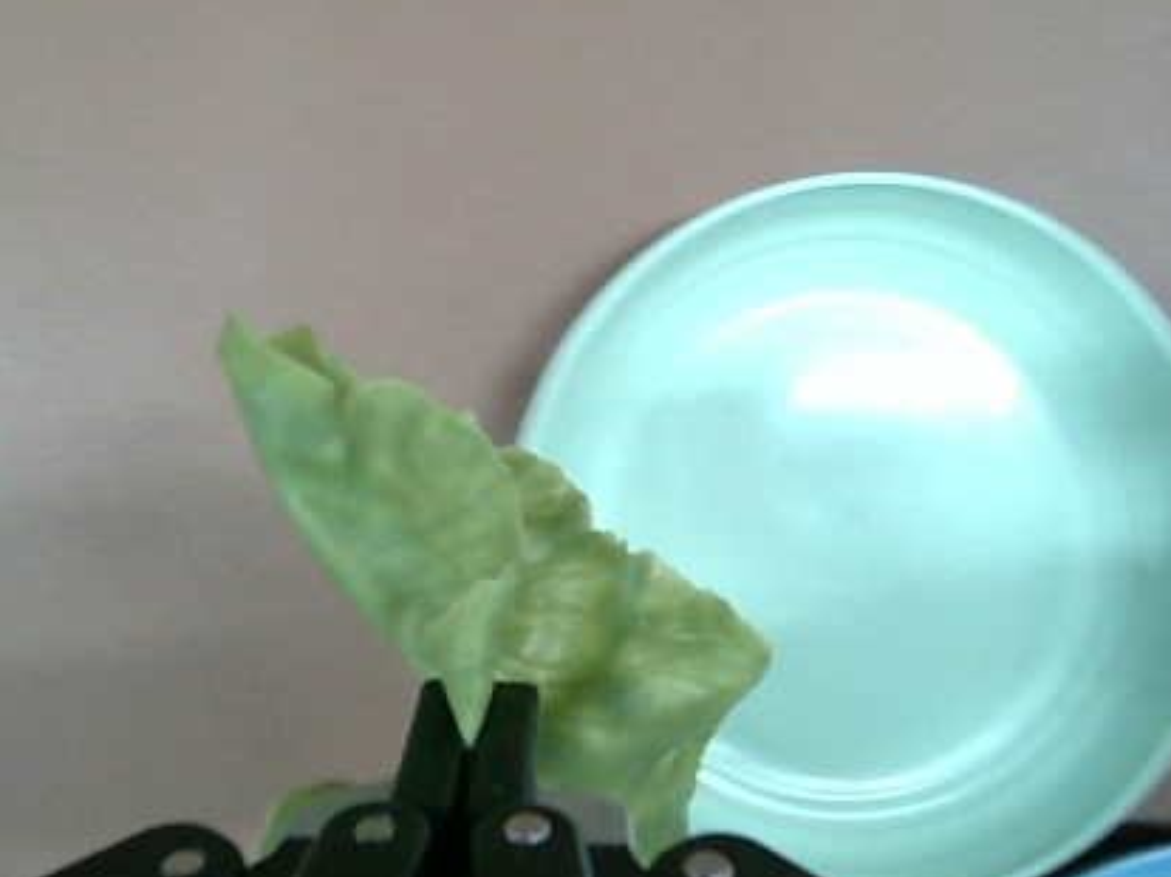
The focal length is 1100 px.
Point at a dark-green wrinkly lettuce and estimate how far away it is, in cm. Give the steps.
Location: (459, 538)
Opposite edges: (229, 378), (699, 751)
Span in the image = sqrt((699 - 229)**2 + (751 - 378)**2) = 600 px
Real span ~ 9.6 cm
Distance = focal length * real span / span in the image = 1100 * 9.6 / 600 = 17.6 cm
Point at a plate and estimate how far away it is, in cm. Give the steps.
Location: (881, 403)
Opposite edges: (765, 189), (1063, 859)
Span in the image = sqrt((1063 - 765)**2 + (859 - 189)**2) = 733 px
Real span ~ 19.7 cm
Distance = focal length * real span / span in the image = 1100 * 19.7 / 733 = 29.6 cm
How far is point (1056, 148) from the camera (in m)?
0.321
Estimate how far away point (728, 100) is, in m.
0.317
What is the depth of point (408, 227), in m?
0.312
